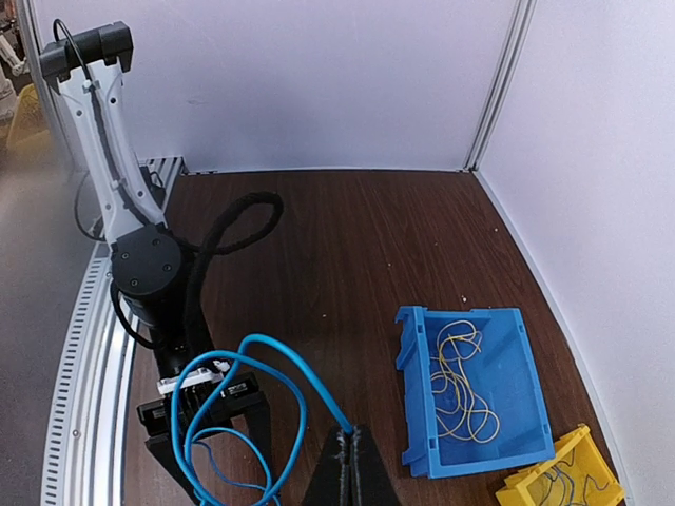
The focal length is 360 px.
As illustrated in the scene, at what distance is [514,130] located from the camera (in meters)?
0.708

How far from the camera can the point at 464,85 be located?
72.2 centimetres

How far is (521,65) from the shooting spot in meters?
0.644

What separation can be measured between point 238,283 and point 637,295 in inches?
24.88

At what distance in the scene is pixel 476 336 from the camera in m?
0.511

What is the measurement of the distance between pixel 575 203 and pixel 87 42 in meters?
0.733

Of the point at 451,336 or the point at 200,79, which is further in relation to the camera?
the point at 200,79

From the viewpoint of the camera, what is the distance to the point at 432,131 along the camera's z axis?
0.806 m

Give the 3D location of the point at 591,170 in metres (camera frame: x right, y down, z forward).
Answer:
(0.428, -0.139, 0.504)

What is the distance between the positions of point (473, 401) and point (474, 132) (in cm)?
64.8

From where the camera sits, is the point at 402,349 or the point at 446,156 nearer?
the point at 402,349

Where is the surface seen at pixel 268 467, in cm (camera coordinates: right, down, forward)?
(-5.8, 17.0, 24.1)

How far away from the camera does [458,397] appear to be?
44.1 cm

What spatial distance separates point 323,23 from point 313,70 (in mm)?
101

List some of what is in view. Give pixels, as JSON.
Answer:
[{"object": "cable", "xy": [264, 342]}]

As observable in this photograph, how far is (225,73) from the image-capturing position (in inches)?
24.78

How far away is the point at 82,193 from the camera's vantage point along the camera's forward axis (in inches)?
25.38

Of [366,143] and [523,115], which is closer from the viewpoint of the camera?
[523,115]
